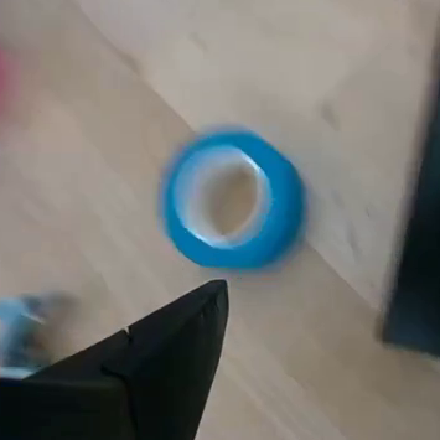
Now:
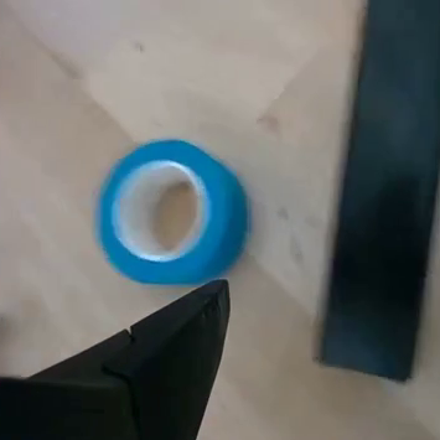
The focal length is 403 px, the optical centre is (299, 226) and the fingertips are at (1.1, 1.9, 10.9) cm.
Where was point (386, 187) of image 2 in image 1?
out of view
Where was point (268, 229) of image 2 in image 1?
[324, 218]
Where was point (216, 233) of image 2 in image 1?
[274, 221]
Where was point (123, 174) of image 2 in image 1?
[186, 163]
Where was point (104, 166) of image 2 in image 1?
[165, 156]
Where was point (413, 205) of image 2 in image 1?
out of view
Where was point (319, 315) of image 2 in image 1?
[382, 300]
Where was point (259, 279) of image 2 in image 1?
[316, 265]
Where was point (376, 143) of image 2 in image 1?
out of view
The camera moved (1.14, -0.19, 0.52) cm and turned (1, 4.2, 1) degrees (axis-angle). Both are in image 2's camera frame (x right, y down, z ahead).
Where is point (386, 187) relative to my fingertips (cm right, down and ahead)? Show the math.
Same point in image 1: out of view, so can't triangulate
Depth by eye ~ 12.1 cm
Right of the camera = (x - centre x) * depth / focal length = (386 - 299) * 12.1 / 403 = 2.6 cm
Down from the camera = (y - centre y) * depth / focal length = (187 - 226) * 12.1 / 403 = -1.2 cm
From the fingertips = (right, down, depth) - fingertips = (2.6, -1.2, 12.1) - (1.1, 1.9, 10.9) = (1.5, -3.1, 1.2) cm
Between the fingers? no
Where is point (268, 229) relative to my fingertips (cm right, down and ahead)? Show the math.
Same point in image 1: (324, 218)
Lens distortion: small
With the camera's turn undone = (324, 218) rotated by (-1, -4.2, -1) degrees = (294, 225)
Disparity in x = 294 - 268 = 26 px
Pixels from centre = 294 - 299 = -5 px
Depth = (focal length * move right - pixels from centre * move ahead) / disparity = (403 * 1.14 - (-5) * 0.52) / 26 = (459.42 - (-2.6)) / 26 = 462.02 / 26 = 17.8 cm
Right of the camera = (x - centre x) * depth / focal length = (268 - 299) * 17.8 / 403 = -1.4 cm
Down from the camera = (y - centre y) * depth / focal length = (229 - 226) * 17.8 / 403 = 0.1 cm
From the fingertips = (right, down, depth) - fingertips = (-1.4, 0.1, 17.8) - (1.1, 1.9, 10.9) = (-2.5, -1.8, 6.9) cm
Between the fingers? no
